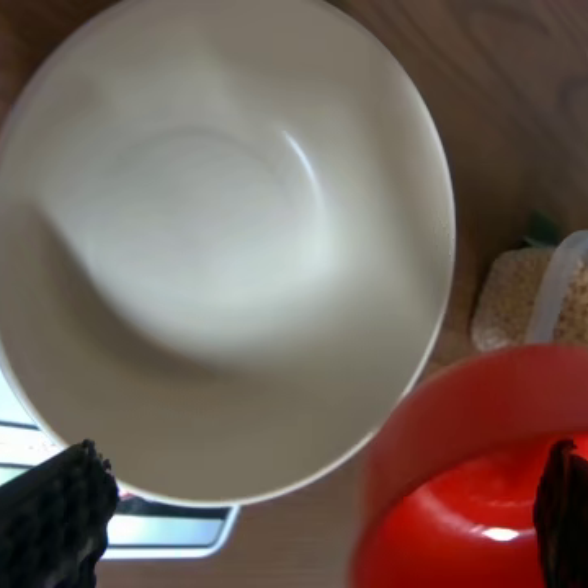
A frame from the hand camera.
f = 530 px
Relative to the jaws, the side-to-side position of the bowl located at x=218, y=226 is 47 millimeters left.
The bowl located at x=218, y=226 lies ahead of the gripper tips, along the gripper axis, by 145 millimeters.
